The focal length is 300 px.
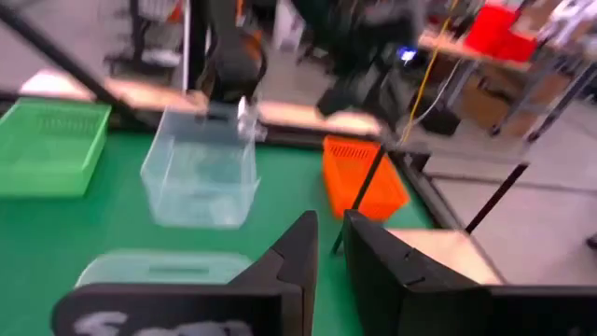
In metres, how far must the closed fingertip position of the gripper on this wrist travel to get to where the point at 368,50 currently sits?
0.268

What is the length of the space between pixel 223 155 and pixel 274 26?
366.3 cm

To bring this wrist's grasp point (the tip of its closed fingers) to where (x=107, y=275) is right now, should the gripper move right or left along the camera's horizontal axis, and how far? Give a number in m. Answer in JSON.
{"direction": "left", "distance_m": 0.178}

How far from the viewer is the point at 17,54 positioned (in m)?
2.237

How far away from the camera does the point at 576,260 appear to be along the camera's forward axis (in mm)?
2022

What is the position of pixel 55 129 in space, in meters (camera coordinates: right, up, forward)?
(-0.372, 0.065, 0.454)

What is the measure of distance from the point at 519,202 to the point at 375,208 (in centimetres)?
263.6

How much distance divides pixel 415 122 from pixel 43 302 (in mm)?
3369

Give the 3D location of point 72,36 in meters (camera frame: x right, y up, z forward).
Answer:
(-2.120, 1.256, 2.775)

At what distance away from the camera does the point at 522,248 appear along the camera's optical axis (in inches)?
78.32

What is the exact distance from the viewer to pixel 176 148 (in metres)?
0.515

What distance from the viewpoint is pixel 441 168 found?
8.613ft

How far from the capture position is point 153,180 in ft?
1.133

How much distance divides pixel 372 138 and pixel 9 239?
2.024 ft

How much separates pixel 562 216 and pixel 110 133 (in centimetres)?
317.3

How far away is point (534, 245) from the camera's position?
2.056 m

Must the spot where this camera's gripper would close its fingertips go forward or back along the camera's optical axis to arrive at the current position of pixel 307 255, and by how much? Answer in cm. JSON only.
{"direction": "back", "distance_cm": 3.9}

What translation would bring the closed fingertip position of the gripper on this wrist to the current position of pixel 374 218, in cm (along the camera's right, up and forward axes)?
(10.9, -5.7, 37.5)

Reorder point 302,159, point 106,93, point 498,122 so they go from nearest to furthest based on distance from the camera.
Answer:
point 106,93 < point 302,159 < point 498,122

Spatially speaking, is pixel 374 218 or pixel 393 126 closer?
pixel 393 126

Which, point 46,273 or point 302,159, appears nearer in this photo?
point 46,273

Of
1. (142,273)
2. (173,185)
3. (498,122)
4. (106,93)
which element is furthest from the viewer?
(498,122)

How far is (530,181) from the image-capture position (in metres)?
2.813

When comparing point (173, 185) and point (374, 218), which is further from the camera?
point (374, 218)

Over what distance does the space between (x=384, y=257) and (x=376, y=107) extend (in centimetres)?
30.4

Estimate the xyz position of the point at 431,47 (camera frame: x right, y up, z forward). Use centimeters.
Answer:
(117.6, 111.7, 268.3)

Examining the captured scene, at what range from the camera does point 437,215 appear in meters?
0.523
